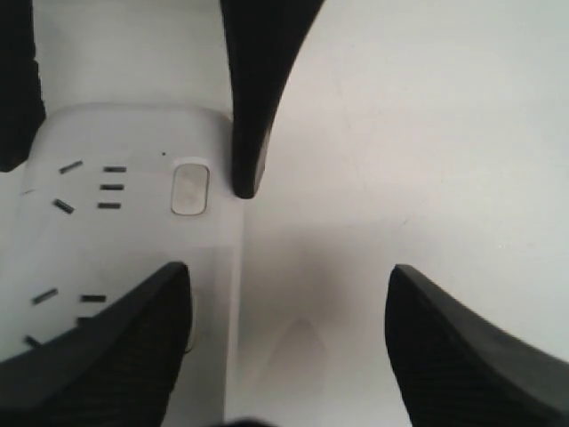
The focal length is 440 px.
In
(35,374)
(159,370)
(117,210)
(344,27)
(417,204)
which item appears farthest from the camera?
(344,27)

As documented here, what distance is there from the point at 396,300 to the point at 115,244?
8.7 cm

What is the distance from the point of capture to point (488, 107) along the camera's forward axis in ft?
0.628

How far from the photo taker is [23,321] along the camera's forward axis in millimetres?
130

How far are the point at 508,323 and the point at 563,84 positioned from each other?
0.363 ft

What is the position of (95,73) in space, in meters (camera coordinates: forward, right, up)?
(0.188, -0.080, 0.052)

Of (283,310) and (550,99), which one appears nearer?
(283,310)

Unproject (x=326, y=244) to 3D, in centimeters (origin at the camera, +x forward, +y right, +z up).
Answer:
(16.8, 1.7, -1.9)

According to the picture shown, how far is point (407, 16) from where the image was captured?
205mm

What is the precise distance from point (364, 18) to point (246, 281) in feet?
0.432

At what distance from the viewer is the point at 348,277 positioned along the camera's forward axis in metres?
0.164

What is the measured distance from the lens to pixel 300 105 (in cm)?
18.7

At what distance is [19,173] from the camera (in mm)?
152

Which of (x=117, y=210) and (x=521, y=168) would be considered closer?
(x=117, y=210)

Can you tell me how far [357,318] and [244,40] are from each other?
0.345 ft

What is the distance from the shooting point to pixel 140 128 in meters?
0.153

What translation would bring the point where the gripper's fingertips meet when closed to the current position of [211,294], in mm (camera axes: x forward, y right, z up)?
(16, -24, 3)

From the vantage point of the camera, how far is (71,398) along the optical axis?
0.057 metres

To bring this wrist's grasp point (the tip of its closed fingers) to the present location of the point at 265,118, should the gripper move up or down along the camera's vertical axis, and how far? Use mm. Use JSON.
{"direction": "up", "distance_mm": 55}

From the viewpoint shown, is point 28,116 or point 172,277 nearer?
point 172,277

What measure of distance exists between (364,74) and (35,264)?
147mm

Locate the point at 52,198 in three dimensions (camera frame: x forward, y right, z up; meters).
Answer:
(0.144, -0.075, -0.001)

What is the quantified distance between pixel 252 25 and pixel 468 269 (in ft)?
0.401

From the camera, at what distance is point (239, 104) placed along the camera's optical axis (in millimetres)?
118

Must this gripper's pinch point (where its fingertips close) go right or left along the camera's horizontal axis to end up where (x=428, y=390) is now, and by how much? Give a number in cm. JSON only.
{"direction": "right", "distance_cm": 2.9}

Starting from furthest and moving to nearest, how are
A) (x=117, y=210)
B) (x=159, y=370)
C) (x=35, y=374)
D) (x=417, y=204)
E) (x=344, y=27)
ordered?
(x=344, y=27), (x=417, y=204), (x=117, y=210), (x=159, y=370), (x=35, y=374)

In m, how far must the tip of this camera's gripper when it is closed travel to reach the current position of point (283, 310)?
0.040
